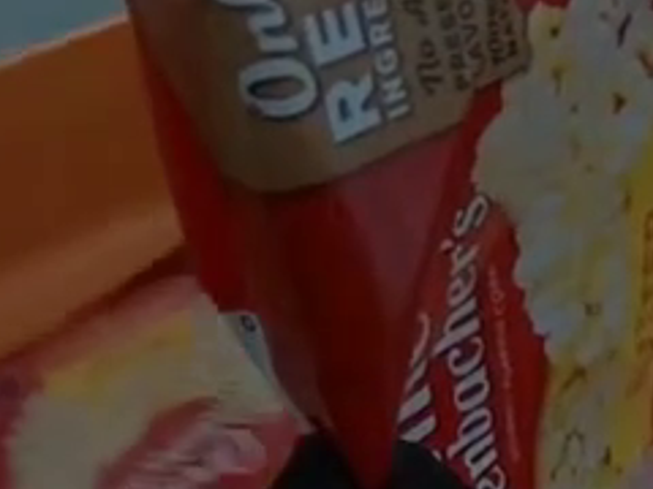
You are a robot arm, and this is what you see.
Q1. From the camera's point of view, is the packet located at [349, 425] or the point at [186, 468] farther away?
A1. point at [186, 468]

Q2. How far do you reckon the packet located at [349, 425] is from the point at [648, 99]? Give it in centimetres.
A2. 6.4

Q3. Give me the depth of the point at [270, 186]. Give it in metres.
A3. 0.086

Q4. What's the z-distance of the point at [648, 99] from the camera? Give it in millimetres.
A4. 124

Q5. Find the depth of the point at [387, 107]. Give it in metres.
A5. 0.090

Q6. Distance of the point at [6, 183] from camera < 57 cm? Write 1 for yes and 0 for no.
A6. 1

